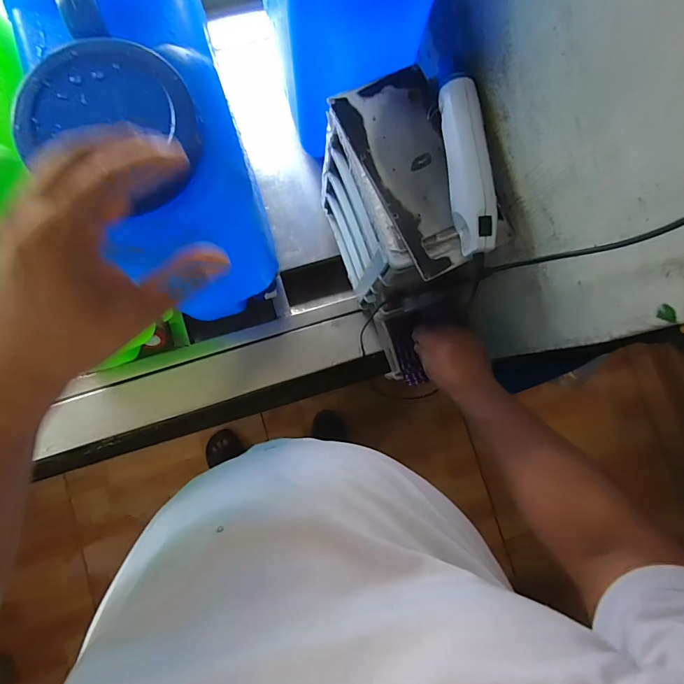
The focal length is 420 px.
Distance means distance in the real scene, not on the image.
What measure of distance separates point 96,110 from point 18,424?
21.0 centimetres

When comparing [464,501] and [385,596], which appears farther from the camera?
[464,501]

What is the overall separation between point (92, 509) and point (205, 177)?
1192 mm

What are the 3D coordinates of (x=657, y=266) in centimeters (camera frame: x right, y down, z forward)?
(24.1, -5.7, 31.8)

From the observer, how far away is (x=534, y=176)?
1.373ft

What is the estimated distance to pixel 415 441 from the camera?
4.023 feet

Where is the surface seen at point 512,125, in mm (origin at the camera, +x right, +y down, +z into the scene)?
(174, -221, 425)

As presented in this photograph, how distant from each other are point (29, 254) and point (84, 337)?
0.044 meters

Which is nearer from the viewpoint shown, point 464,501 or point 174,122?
point 174,122

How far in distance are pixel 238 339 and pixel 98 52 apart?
0.461 metres

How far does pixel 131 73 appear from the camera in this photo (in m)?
0.284

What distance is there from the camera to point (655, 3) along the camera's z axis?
0.263 metres

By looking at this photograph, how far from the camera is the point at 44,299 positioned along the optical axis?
0.634ft

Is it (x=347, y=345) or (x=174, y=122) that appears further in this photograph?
(x=347, y=345)

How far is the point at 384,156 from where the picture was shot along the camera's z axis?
18.70 inches

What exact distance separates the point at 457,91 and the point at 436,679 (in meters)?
0.496

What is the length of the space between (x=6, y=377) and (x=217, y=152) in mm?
217

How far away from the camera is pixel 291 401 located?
3.907ft

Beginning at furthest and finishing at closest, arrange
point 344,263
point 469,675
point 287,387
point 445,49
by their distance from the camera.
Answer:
point 287,387
point 344,263
point 445,49
point 469,675

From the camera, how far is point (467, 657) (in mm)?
182

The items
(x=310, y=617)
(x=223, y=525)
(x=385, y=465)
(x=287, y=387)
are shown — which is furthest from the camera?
(x=287, y=387)

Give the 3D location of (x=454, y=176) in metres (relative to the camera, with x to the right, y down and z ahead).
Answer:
(0.121, -0.178, 0.448)

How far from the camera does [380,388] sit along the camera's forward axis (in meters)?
1.202
